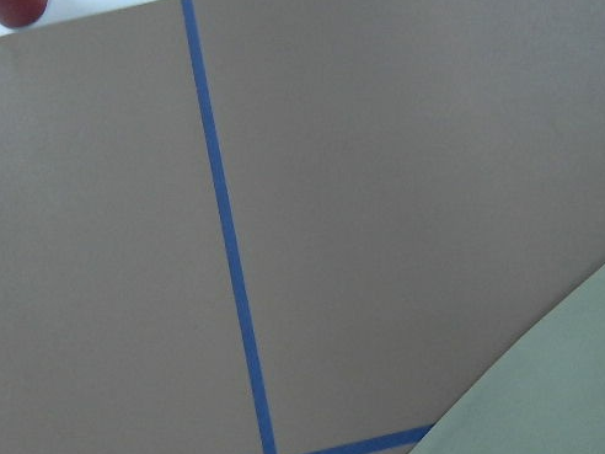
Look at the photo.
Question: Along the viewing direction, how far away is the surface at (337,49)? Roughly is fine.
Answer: 50cm

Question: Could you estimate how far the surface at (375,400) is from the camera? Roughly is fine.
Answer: 43cm

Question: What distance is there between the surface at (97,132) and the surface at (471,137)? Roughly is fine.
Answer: 31cm

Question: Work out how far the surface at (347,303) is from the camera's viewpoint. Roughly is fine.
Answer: 44cm

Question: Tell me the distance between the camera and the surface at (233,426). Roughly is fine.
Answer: 43cm

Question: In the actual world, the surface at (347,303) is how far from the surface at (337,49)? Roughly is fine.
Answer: 22cm

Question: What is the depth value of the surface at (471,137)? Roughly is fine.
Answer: 47cm

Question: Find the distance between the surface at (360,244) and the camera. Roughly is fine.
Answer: 46cm

